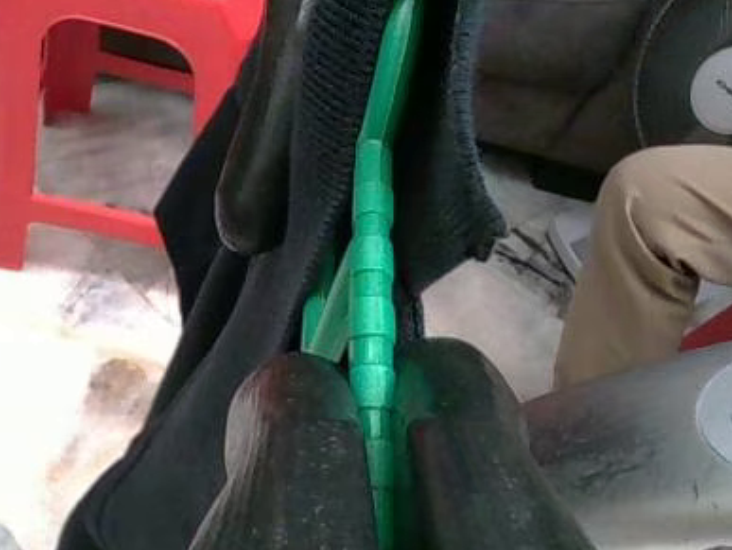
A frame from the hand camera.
Q1. How far is the surface at (x=721, y=530) located from the surface at (x=2, y=259), in inches?
A1. ~37.6 inches.

Q2. Less than 3 inches from the camera: is that where the surface at (x=292, y=220) is? (Y/N)
A2. N.

Q3. Compute the depth of the surface at (x=205, y=0) in camera coordinates. Use inches.
A3. ~31.5 inches.

Q4. Which object lies further away from the lens, the surface at (x=453, y=481) or the surface at (x=42, y=250)?
A4. The surface at (x=42, y=250).

Q5. dist the surface at (x=292, y=220) to the surface at (x=205, y=0), in inches?
A5. ~29.4 inches.

Q6. Is it the case that the surface at (x=2, y=259) is closer to the camera than the surface at (x=672, y=437)? (Y/N)
A6. N.

